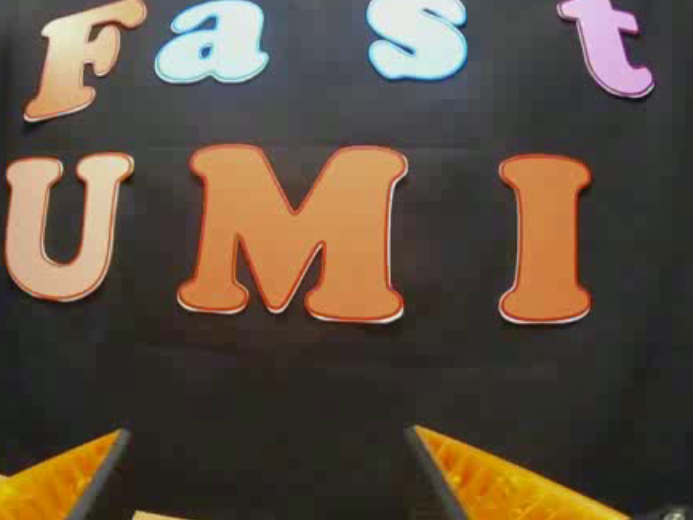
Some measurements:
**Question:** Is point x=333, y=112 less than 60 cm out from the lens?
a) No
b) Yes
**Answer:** a) No

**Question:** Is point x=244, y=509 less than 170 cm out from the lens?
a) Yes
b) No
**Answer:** a) Yes

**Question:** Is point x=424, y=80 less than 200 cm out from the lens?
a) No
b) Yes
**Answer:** b) Yes

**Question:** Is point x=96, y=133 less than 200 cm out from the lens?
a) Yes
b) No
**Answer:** a) Yes

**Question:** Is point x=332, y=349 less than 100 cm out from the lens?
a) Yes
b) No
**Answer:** a) Yes

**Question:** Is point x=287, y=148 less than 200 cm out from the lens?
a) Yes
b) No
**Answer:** a) Yes

